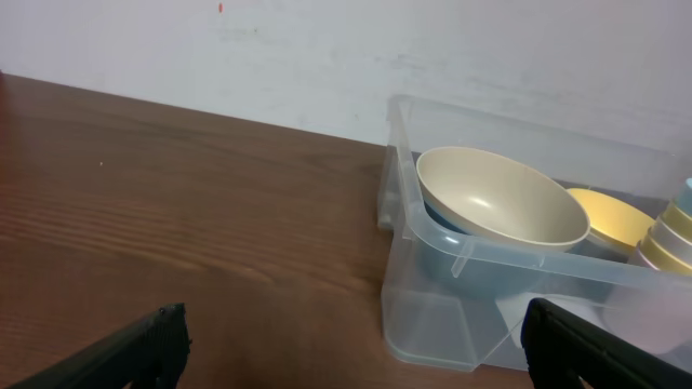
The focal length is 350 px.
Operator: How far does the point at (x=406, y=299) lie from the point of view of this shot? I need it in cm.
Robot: Roughly 23.8 cm.
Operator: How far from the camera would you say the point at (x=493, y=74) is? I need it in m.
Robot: The depth is 0.549 m.
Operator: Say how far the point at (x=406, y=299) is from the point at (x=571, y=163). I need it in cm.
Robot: approx 33.5 cm
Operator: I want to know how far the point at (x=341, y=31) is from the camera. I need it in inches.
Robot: It's about 20.5 in away.
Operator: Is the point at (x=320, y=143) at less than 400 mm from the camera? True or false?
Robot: False
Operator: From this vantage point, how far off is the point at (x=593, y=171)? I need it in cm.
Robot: Around 44.4 cm.
